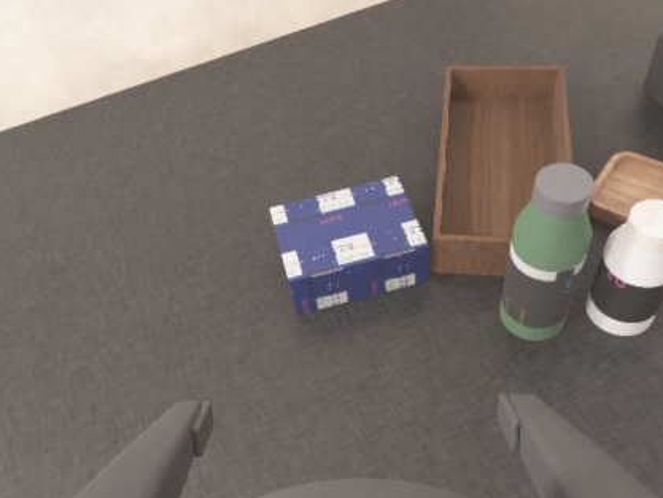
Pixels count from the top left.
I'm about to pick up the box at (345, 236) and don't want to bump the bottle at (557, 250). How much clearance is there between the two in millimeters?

54

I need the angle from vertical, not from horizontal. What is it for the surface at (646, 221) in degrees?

89

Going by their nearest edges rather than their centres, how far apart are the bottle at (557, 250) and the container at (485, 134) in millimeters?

10

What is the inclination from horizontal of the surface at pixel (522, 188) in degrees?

0

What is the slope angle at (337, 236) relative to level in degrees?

0

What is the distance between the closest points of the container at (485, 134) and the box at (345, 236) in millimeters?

6

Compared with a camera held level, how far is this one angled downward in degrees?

49

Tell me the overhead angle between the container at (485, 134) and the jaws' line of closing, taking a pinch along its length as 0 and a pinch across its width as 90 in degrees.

81

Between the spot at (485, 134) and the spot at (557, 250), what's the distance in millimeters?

221

